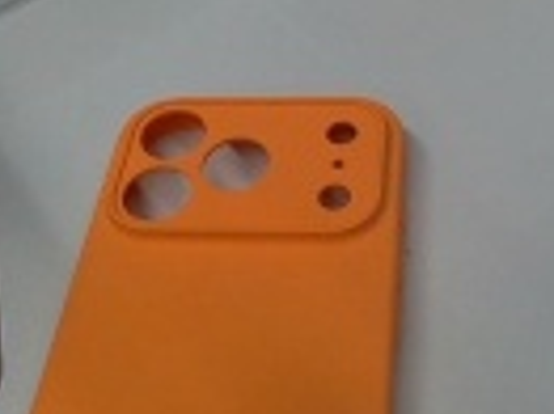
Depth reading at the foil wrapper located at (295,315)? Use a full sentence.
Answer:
I don't see a foil wrapper.
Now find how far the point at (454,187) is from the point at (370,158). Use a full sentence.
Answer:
Measured point to point, the point at (370,158) and the point at (454,187) are 1.0 inches apart.
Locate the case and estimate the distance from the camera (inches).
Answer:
(217,331), 8.0 inches
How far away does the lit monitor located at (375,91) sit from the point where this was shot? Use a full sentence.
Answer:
I don't see any lit monitor in this image.
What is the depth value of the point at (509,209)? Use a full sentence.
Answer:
The distance from the camera to the point at (509,209) is 8.9 inches.
